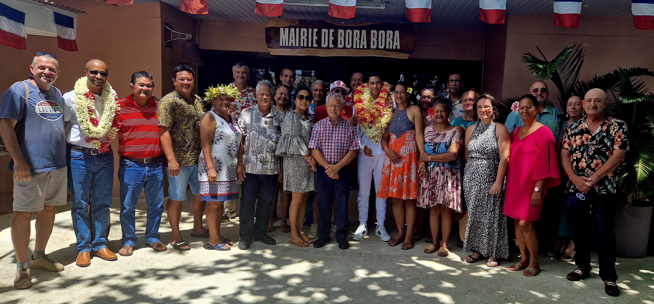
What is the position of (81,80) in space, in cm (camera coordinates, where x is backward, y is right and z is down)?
(-418, -245, -71)

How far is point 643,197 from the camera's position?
4.29 metres

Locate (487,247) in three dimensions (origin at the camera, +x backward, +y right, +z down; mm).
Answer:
(-4383, 1685, 1005)

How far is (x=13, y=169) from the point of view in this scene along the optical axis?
12.0 ft

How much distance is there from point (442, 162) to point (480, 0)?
2479mm

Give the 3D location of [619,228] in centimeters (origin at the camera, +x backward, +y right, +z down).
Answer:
(-468, 328, 86)

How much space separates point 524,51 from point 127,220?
641 cm

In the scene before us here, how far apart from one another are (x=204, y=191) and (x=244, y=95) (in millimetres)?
1746

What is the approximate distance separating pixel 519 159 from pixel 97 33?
6.57m

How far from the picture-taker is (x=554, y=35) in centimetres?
689

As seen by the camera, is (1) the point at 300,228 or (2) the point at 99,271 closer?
(2) the point at 99,271

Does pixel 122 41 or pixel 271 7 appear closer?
pixel 271 7

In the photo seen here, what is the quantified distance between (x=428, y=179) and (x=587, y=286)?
5.87 ft

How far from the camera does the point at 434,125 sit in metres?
4.80

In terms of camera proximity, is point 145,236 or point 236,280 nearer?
point 236,280

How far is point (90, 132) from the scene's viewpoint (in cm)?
399

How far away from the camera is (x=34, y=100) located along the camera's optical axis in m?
3.71

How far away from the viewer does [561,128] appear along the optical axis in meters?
4.73

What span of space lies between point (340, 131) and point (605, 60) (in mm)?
5051

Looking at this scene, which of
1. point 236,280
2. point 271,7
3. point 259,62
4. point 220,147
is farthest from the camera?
point 259,62

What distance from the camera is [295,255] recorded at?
4.55 m

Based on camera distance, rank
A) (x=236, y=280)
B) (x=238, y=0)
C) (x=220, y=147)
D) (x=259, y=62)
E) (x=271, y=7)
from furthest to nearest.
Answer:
1. (x=259, y=62)
2. (x=238, y=0)
3. (x=271, y=7)
4. (x=220, y=147)
5. (x=236, y=280)

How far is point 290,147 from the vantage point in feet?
15.4
